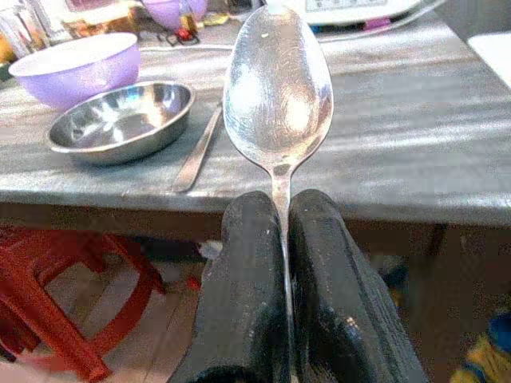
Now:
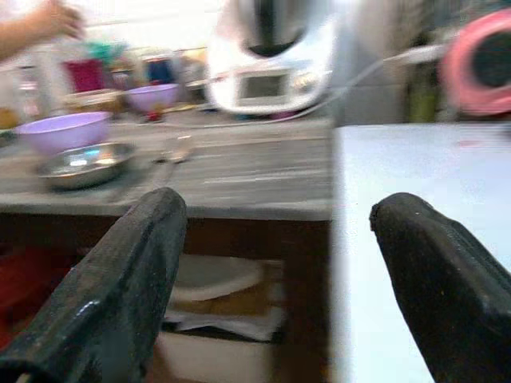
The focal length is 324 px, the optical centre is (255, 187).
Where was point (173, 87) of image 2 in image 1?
out of view
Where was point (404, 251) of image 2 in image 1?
on the gripper
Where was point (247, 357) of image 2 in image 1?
hidden
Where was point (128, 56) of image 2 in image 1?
out of view
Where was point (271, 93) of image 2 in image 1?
out of view
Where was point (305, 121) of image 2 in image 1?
[412, 31]
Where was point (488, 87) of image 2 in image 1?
out of view
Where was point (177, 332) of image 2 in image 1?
hidden
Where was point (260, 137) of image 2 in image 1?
[361, 61]
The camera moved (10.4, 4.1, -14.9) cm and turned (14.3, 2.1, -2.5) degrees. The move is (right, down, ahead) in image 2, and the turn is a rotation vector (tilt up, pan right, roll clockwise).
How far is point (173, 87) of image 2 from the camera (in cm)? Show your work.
Match in image 1: out of view, so can't triangulate
Depth by eye ≈ 90.3 cm
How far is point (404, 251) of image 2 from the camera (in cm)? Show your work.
Match in image 1: it moves with the camera, so can't triangulate
Depth by eye ≈ 8.2 cm
